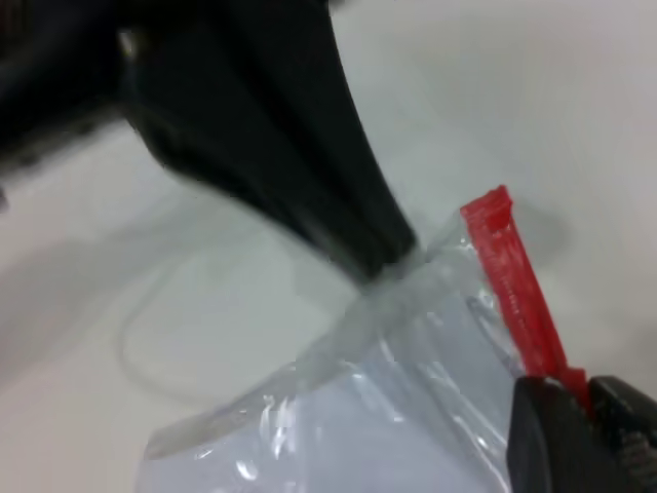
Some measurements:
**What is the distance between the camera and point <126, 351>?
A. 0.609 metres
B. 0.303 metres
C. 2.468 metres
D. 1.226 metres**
B

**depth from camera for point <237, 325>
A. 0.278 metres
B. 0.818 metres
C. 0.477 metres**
A

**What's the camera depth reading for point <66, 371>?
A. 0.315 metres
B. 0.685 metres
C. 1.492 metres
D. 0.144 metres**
A

